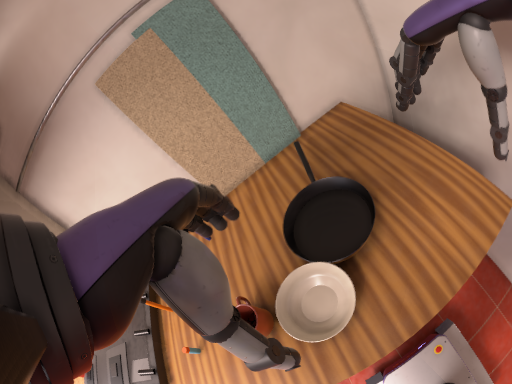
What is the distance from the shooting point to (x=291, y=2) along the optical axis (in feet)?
1.729

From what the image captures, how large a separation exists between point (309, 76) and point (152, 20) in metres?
0.627

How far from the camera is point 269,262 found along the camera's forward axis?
58.7cm

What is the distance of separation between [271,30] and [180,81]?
376 millimetres

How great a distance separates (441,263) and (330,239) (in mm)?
304

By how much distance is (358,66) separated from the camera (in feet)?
2.501

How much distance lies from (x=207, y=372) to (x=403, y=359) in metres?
0.948

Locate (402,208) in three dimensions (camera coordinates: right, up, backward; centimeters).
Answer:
(38.5, -4.3, -44.5)

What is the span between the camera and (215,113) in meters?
0.686

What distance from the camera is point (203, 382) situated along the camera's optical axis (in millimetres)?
424

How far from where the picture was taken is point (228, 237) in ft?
2.435

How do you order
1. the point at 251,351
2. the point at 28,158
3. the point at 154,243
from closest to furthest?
the point at 154,243
the point at 251,351
the point at 28,158

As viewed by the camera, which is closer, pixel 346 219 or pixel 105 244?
pixel 105 244

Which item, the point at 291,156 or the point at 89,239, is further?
the point at 291,156

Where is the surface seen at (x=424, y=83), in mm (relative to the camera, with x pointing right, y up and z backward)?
(766, 494, -618)

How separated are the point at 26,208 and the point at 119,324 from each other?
107.4 cm

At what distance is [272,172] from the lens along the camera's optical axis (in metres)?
0.819

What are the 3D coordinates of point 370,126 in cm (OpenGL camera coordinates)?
(43.0, 24.6, -66.3)

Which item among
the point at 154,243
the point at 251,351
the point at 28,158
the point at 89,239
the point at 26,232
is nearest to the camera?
the point at 26,232

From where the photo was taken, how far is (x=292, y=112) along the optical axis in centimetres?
80.5

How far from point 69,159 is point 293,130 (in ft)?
3.080

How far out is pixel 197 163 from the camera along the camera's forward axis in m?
0.771

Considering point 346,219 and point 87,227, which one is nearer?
point 87,227
